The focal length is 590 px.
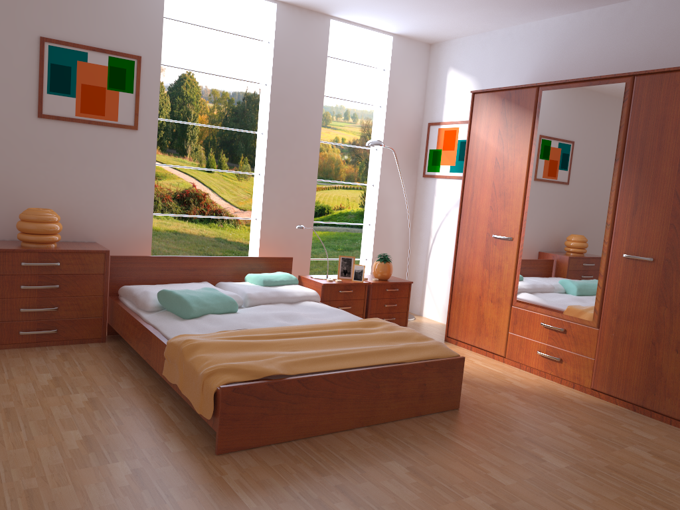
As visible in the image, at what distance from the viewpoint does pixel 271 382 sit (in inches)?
101

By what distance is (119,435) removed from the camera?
8.44ft

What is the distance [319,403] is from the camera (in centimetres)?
272

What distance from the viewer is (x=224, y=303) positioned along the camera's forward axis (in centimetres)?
369

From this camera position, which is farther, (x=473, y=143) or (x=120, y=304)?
(x=473, y=143)

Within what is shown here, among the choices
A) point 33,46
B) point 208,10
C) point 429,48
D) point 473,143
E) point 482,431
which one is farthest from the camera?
point 208,10

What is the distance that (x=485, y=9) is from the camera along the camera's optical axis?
14.7 feet

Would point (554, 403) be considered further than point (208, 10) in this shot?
No

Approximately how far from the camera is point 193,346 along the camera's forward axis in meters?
2.84

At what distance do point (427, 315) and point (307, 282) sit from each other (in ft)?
4.95

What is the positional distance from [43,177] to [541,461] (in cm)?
349

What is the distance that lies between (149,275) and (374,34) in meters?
2.96

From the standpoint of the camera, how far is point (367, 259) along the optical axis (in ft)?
18.5

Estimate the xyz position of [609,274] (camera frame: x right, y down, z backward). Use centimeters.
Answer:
(166, 12, -362)

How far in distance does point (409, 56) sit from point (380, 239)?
68.2 inches

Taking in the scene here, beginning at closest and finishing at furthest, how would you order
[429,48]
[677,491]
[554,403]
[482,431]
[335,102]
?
[677,491] → [482,431] → [554,403] → [429,48] → [335,102]

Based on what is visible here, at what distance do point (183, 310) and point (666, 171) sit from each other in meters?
2.89

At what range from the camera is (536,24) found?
4.63 metres

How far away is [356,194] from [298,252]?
2.44 meters

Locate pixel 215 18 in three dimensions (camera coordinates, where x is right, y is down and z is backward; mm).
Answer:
(-1378, -2621, -6519)

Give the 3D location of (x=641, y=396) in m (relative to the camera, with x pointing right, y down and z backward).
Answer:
(1.77, 0.83, -3.44)

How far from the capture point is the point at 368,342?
3.24m

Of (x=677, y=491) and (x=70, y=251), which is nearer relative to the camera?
(x=677, y=491)
